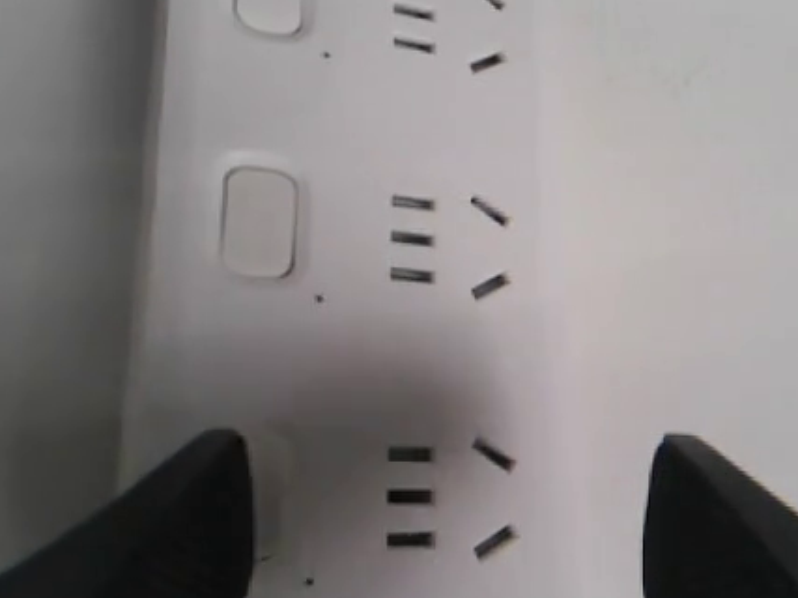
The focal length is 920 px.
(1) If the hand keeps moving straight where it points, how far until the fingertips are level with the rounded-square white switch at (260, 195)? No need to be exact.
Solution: The forward distance from the fingertips along the approach axis to the rounded-square white switch at (260, 195) is 4 cm.
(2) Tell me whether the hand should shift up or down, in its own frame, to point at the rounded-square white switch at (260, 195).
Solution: In gripper coordinates, the vertical direction toward the rounded-square white switch at (260, 195) is up.
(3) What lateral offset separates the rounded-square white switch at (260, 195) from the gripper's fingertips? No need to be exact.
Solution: Measured sideways from the fingers, the position of the rounded-square white switch at (260, 195) is 3 cm left.
